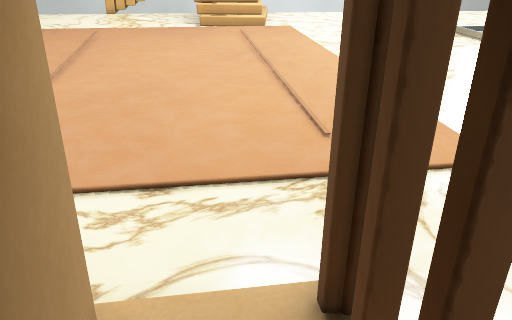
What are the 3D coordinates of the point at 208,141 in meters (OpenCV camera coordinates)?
(-0.076, -0.030, 0.703)

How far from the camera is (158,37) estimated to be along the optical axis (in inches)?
61.21

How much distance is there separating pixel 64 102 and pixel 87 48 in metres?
0.560

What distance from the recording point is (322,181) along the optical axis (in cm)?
60.5

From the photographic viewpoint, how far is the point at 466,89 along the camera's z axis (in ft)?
3.380

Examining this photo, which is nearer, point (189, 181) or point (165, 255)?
point (165, 255)

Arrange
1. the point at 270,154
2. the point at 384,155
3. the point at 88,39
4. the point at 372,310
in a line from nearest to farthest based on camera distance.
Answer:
the point at 384,155, the point at 372,310, the point at 270,154, the point at 88,39

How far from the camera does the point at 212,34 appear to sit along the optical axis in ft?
5.331

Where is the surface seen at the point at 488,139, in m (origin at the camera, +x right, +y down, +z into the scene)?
(0.078, -0.007, 0.146)

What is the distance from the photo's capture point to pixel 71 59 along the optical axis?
48.17 inches

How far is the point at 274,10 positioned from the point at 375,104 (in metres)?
3.165

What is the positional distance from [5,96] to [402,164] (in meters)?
0.186

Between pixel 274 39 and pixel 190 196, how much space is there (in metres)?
1.099

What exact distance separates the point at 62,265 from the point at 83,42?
4.488ft

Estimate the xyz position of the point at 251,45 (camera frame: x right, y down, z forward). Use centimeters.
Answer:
(-1.5, -37.6, 144.0)

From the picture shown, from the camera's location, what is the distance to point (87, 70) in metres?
1.113

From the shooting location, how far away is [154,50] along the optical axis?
1.349 m

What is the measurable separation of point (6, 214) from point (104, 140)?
54.6 centimetres

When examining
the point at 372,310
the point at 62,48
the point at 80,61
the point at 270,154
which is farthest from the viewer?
the point at 62,48

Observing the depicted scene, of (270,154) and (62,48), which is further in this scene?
(62,48)

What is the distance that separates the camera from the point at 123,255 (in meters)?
0.453

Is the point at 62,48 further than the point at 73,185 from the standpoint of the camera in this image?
Yes

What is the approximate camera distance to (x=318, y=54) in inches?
52.07
